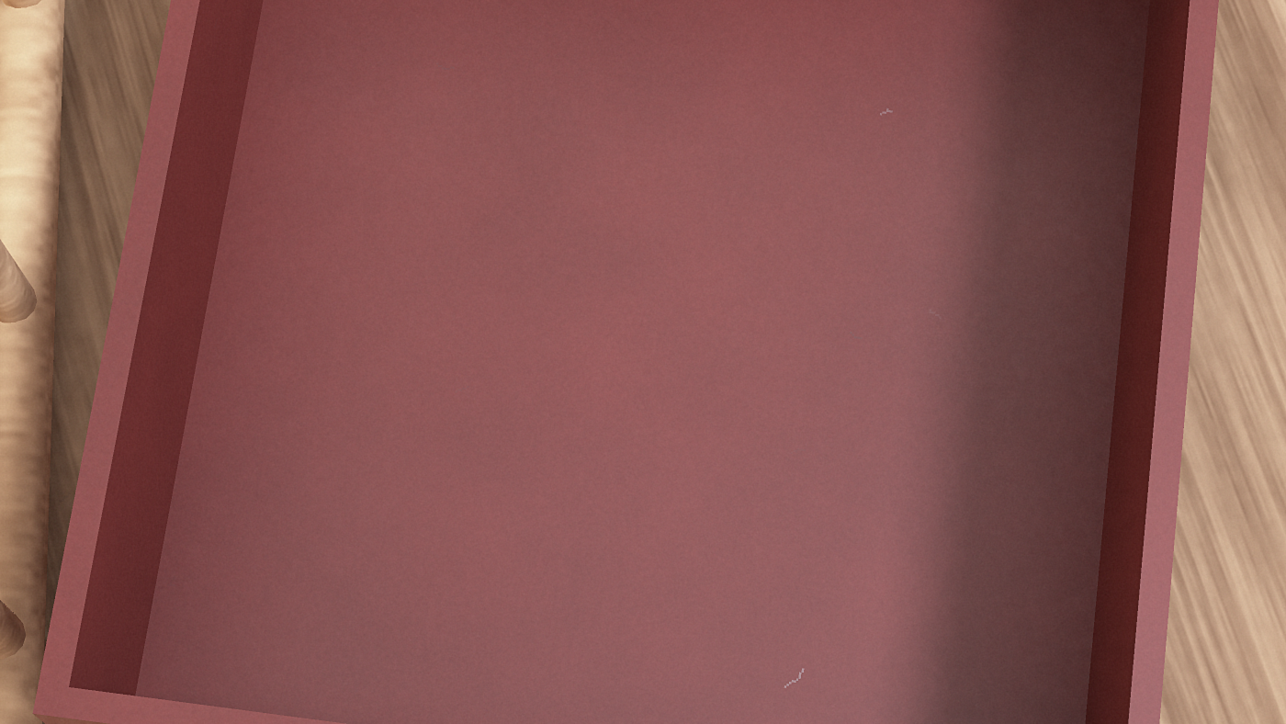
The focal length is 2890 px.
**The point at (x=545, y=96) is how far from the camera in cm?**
approx. 44.5 centimeters

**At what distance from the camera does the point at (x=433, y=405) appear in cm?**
approx. 43.1 centimeters

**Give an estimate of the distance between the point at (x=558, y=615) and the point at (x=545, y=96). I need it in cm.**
approx. 8.2 centimeters

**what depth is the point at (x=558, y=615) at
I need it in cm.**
approx. 42.2 centimeters

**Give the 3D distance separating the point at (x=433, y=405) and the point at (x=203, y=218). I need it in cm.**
approx. 4.4 centimeters

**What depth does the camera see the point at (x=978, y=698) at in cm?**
approx. 41.9 centimeters

